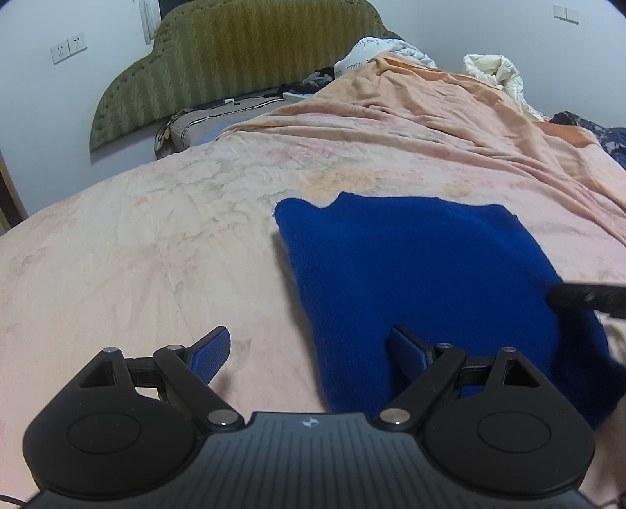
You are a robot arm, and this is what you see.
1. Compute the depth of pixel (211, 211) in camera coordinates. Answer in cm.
34.1
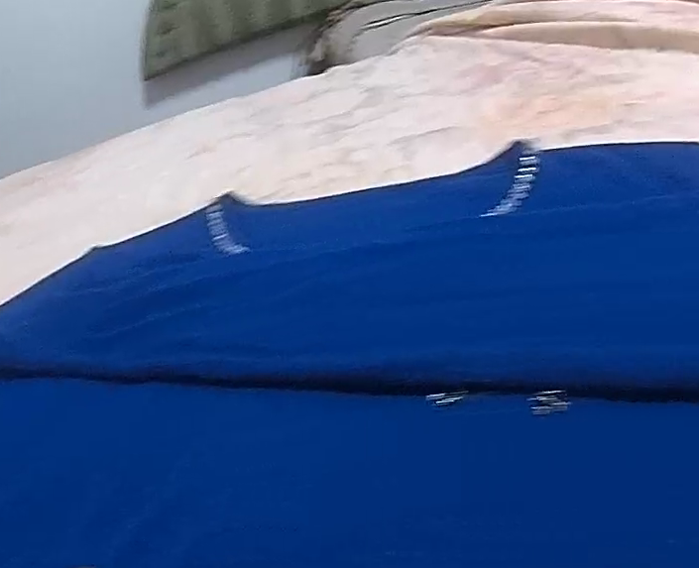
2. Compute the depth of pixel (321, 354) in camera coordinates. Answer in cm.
25.4
